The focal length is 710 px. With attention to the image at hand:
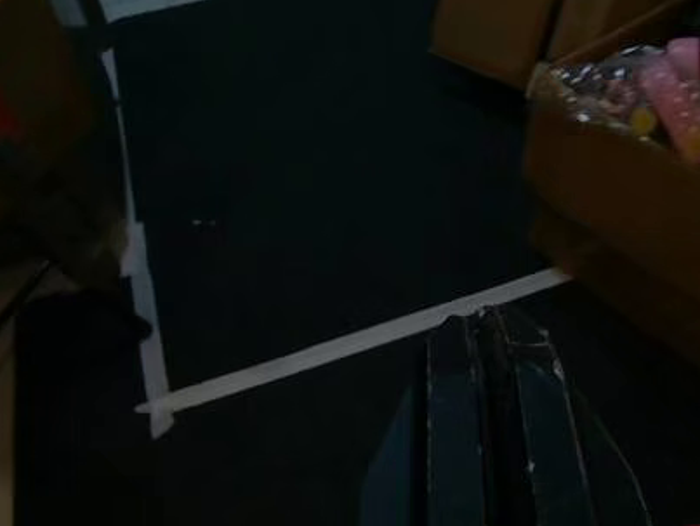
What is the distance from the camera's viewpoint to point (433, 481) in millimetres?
72

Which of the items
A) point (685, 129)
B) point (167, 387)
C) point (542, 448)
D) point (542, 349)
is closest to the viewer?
point (542, 448)

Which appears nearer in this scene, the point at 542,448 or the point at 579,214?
the point at 542,448

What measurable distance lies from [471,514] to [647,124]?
82.8cm

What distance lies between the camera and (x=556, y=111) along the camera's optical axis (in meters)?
0.876

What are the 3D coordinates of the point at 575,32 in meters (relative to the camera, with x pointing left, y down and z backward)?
(-0.403, -0.414, -1.230)

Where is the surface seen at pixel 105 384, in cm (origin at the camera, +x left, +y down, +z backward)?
(34.8, 17.4, -107.0)

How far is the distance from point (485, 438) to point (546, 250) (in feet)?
3.541

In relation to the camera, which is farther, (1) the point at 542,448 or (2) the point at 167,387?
(2) the point at 167,387

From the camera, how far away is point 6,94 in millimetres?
755

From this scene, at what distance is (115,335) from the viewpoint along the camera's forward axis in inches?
44.47

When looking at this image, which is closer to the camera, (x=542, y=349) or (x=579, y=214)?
(x=542, y=349)

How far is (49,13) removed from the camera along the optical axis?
790mm

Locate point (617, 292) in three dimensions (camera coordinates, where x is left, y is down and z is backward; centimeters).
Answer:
(-38.9, 4.3, -100.4)

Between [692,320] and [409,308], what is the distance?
16.08 inches

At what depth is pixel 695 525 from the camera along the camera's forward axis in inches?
31.59

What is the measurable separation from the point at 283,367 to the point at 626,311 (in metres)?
0.506

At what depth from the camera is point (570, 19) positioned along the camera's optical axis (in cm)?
123.3

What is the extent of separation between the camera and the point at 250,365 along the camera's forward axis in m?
1.061

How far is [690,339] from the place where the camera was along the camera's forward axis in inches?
36.37

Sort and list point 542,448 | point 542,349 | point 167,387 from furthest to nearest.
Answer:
point 167,387 > point 542,349 > point 542,448

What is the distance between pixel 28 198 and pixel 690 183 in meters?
0.668

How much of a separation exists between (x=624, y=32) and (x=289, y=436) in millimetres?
724
